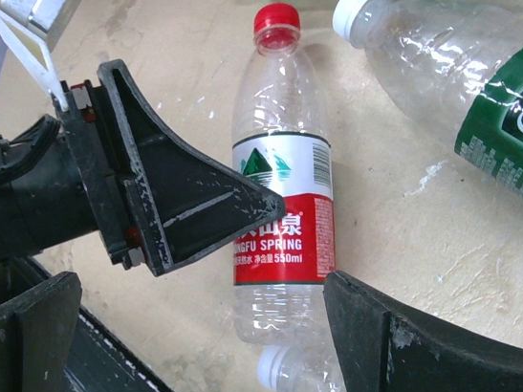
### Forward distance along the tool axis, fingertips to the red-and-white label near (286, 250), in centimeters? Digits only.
6.1

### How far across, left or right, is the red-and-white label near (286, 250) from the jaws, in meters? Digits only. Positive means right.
0.048

